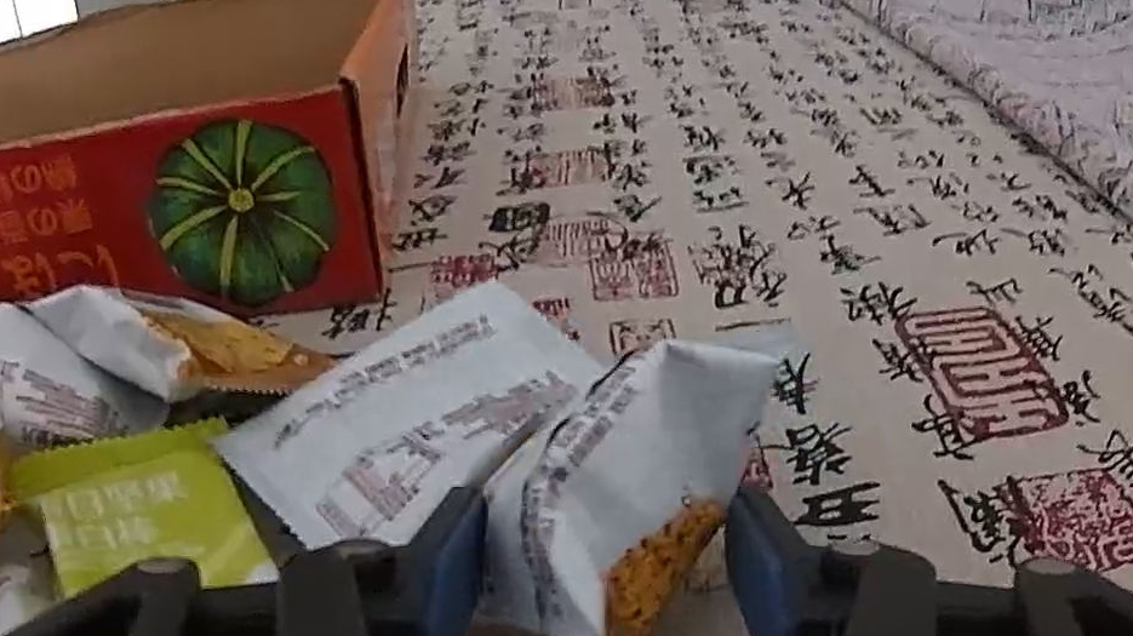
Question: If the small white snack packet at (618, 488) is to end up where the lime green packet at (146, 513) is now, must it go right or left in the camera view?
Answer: left

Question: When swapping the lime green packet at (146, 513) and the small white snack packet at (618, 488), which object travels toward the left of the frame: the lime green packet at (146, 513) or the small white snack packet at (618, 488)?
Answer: the small white snack packet

